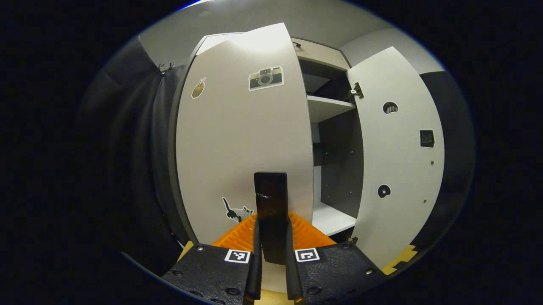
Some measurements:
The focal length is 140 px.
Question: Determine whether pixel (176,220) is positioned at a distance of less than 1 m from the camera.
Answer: Yes

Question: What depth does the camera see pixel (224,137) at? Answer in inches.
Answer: 6.0 in

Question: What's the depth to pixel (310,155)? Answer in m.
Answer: 0.138 m

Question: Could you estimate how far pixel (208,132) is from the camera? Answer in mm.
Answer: 155 mm

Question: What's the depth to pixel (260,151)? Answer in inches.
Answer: 5.7 in

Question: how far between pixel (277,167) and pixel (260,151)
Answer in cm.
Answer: 2.6 cm

